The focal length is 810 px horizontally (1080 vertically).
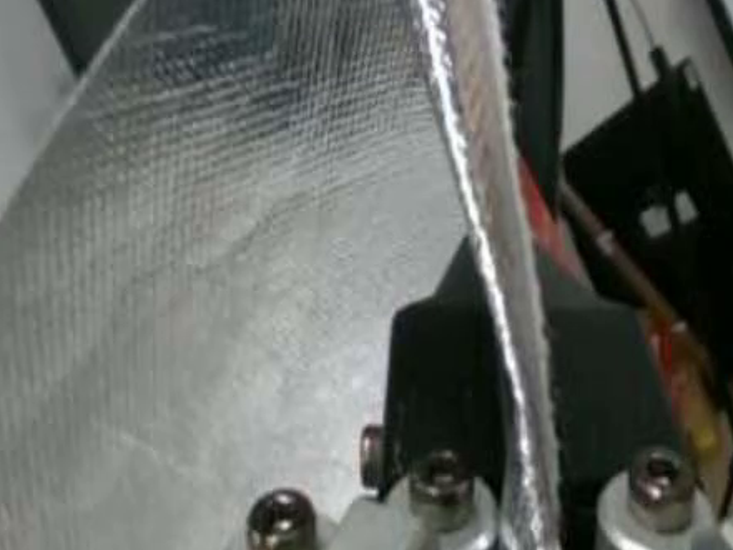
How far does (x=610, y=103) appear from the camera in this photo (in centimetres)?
257.5

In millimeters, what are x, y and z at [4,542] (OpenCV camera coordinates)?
(-76, 42, 177)

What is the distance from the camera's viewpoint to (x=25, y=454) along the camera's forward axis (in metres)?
0.18

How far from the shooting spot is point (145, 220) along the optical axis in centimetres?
17.5

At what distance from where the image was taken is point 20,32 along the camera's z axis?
100.8 cm

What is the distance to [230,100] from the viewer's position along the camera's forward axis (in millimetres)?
171

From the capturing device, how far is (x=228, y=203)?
17.6 cm

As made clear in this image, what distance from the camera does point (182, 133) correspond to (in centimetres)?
17.2

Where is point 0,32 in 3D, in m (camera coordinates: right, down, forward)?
(-0.425, -0.214, 0.977)

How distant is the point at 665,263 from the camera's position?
2.66m

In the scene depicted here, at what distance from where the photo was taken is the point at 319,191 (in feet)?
0.57
